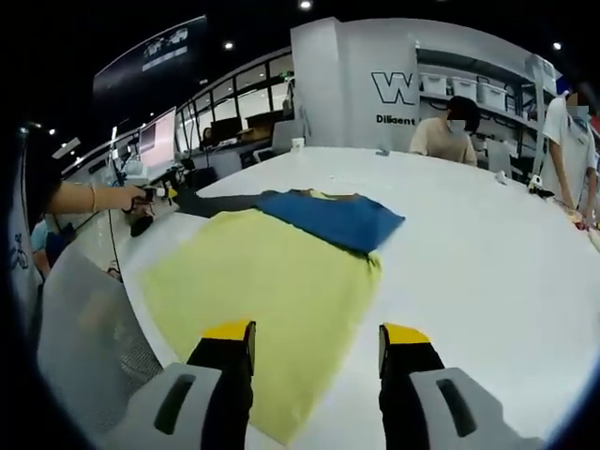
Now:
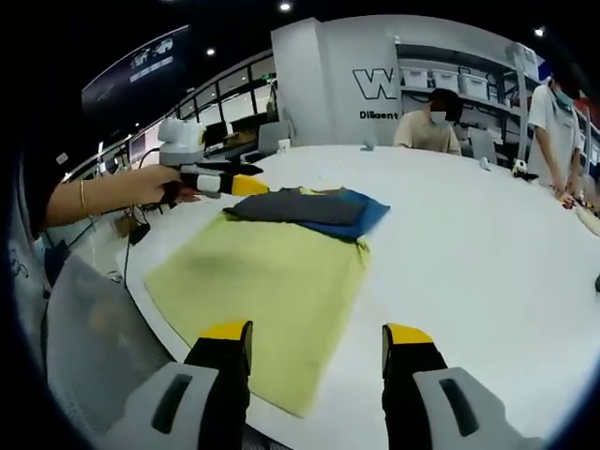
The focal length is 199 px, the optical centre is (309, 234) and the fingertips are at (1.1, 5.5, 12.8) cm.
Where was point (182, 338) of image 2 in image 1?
[167, 343]
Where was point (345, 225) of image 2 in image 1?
[356, 236]
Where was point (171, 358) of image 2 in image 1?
[157, 362]
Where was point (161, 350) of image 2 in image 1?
[150, 352]
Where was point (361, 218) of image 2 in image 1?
[373, 230]
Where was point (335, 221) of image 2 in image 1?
[345, 231]
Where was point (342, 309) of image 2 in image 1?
[349, 324]
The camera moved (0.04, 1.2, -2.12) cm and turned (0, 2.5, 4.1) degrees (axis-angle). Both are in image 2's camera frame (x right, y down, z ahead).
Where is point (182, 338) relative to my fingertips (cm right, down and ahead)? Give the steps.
Match in image 1: (167, 343)
Lens distortion: too large to triangulate
Depth ≈ 18.9 cm
Right of the camera ≈ -16.3 cm
Down from the camera ≈ 13.3 cm
From the fingertips = (right, down, depth) − fingertips = (-16.3, 13.3, 18.9) − (1.1, 5.5, 12.8) = (-17.4, 7.8, 6.1) cm
Between the fingers? no
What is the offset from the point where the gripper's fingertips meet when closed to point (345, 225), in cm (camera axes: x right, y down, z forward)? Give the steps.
Match in image 1: (356, 236)
Lens distortion: small
Without the rotation = (356, 236) rotated by (0, -2.5, -4.1) degrees = (347, 233)
Shift in y = 233 − 225 = 8 px, too small to triangulate
Depth ≈ 33.9 cm
Right of the camera = (x − centre x) × depth ÷ focal length = (345 − 309) × 33.9 ÷ 199 = 6.1 cm
Down from the camera = (y − centre y) × depth ÷ focal length = (225 − 234) × 33.9 ÷ 199 = -1.5 cm
From the fingertips = (right, down, depth) − fingertips = (6.1, -1.5, 33.9) − (1.1, 5.5, 12.8) = (5.0, -7.0, 21.1) cm
Between the fingers? no
